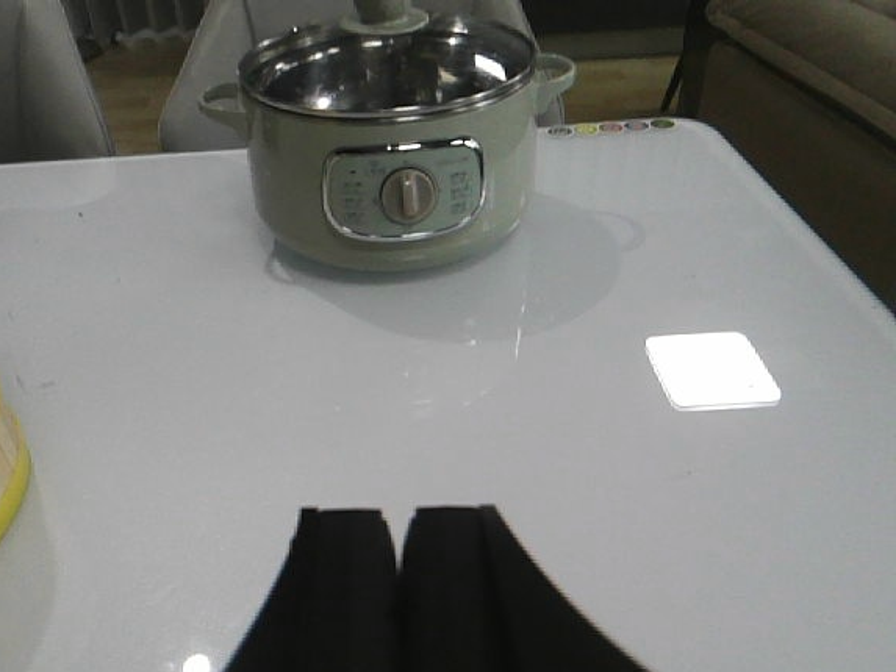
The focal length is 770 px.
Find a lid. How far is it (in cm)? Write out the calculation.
Position in the image: (455, 63)
Opposite edges: (240, 81), (534, 58)
Span in pixels = √((534 - 240)² + (81 - 58)²) = 295 px
Physical span ≈ 23.3 cm
Distance = focal length × physical span / span in pixels = 770 × 23.3 / 295 = 60.8 cm
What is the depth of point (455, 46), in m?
0.637
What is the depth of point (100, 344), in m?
0.587
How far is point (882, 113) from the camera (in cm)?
112.5
